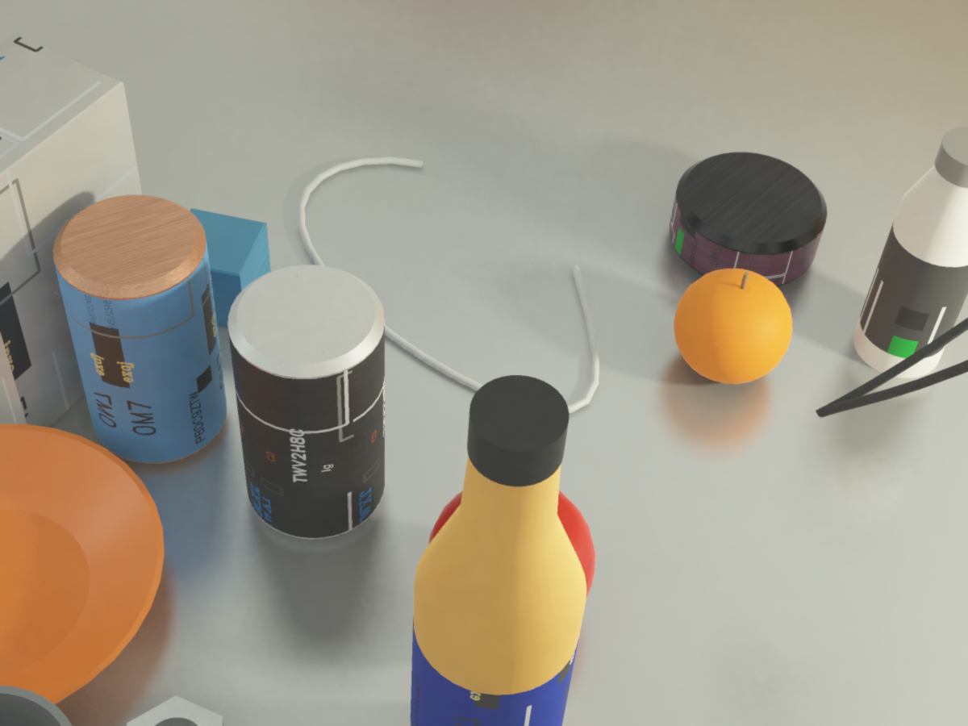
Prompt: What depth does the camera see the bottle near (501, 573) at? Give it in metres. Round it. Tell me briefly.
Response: Approximately 0.46 m.

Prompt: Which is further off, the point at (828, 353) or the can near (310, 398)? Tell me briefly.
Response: The more distant is the point at (828, 353).

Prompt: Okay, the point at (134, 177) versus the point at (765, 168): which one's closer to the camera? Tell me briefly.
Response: The point at (134, 177), by the look of it.

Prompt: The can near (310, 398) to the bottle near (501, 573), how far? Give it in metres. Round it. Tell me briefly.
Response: Estimated: 0.16 m.

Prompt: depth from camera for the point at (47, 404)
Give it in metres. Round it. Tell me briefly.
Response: It's roughly 0.70 m from the lens.

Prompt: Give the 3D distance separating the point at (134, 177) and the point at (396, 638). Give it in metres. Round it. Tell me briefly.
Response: Around 0.25 m, point to point.

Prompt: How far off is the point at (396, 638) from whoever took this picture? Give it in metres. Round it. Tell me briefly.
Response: Approximately 0.64 m.

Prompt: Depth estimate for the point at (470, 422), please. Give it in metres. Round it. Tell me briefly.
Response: Looks like 0.43 m.

